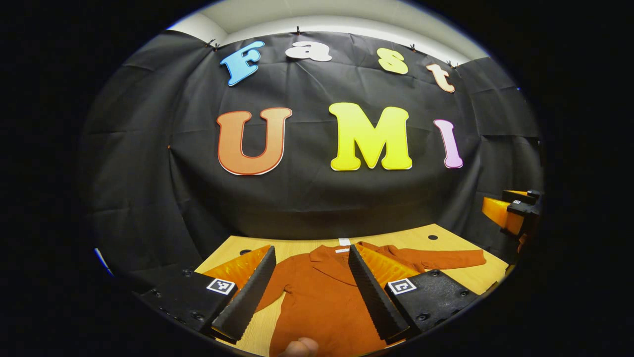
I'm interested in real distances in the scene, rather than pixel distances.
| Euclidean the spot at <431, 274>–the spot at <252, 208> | 60.0 centimeters |
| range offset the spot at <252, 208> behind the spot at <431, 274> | 50.9 centimeters |
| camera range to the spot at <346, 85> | 56.4 centimeters |
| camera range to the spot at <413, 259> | 40.2 centimeters |
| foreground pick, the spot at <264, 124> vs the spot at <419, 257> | The spot at <419, 257> |
